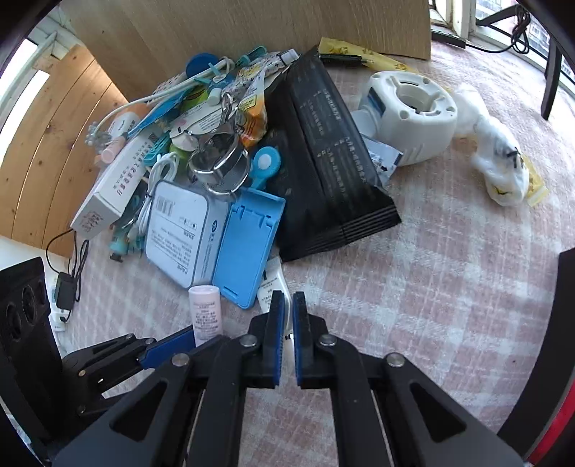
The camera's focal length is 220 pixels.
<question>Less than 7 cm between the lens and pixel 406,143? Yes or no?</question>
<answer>No</answer>
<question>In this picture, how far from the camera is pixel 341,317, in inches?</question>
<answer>4.8 in or so.</answer>
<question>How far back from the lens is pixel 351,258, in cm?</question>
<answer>I'd say 12.8 cm.</answer>
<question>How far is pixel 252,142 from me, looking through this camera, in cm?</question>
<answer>13.9 cm.</answer>
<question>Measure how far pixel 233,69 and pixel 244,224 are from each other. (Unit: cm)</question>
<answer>Estimated: 21.8 cm.</answer>
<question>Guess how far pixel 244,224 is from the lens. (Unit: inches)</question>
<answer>Around 5.4 in.</answer>
